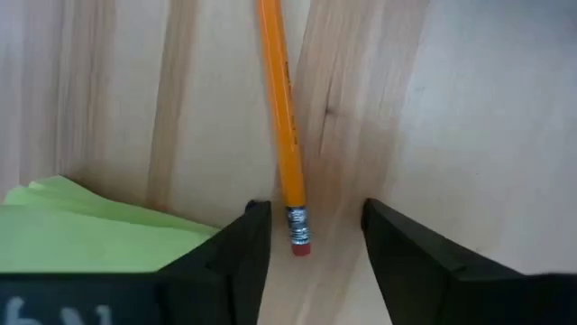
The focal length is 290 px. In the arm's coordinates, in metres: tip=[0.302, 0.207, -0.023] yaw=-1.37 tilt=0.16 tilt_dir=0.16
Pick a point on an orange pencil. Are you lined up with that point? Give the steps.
Orange pencil: at (269, 16)
Going straight down, the gripper lands at: (320, 214)
Error right in the picture ≈ -0.017 m
Error up in the picture ≈ 0.065 m
Picture right, in the arm's axes = (cos(yaw), sin(yaw)) = (cos(-1.37), sin(-1.37)) = (0.199, -0.980)
Picture up, in the arm's axes = (-sin(yaw), cos(yaw)) = (0.980, 0.199)
Move = error right × picture right + error up × picture up = -0.017 × (0.199, -0.980) + 0.065 × (0.980, 0.199) = (0.060, 0.030) m
New position = tip + move = (0.302, 0.207) + (0.060, 0.030) = (0.362, 0.237) m
Length of the move = √(0.060² + 0.030²) = 0.067 m
Lined up (within 0.02 m)? 0.067 ≥ 0.02, so no
